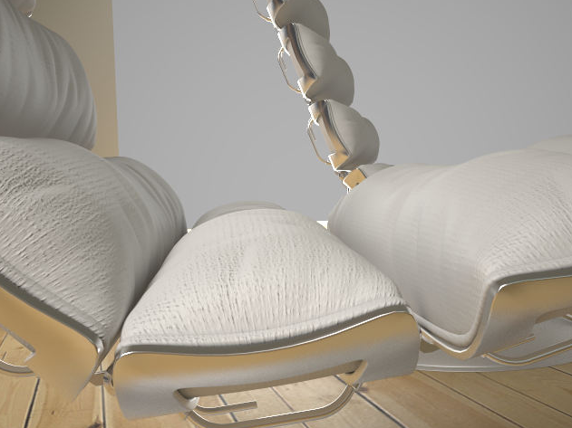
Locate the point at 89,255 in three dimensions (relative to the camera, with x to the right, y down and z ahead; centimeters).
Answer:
(-8, 2, 34)

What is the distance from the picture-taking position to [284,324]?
0.33m

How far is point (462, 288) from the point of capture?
14.5 inches

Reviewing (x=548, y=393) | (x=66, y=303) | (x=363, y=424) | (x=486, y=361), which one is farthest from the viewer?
(x=486, y=361)

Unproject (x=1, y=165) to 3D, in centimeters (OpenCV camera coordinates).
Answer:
(-12, -2, 34)

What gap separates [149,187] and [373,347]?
1.06 ft

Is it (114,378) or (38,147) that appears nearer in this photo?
(114,378)

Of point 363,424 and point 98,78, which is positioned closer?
point 363,424

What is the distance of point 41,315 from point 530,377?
125 cm

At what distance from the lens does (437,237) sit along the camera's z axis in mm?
422

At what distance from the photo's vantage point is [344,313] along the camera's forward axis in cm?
33

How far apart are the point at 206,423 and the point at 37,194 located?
16 cm

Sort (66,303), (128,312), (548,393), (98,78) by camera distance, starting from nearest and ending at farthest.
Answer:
(66,303) < (128,312) < (548,393) < (98,78)

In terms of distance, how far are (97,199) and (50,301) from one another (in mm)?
68

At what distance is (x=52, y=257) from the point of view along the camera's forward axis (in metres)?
0.33

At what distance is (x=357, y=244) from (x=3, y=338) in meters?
1.65

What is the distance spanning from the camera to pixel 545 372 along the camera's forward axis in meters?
1.45

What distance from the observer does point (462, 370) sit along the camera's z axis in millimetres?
1488

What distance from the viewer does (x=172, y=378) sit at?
0.33 m

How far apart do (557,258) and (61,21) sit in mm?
6898

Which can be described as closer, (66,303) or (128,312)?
(66,303)

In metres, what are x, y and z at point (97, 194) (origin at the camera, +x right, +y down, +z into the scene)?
(-0.09, -0.01, 0.38)

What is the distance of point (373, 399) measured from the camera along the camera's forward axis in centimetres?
134
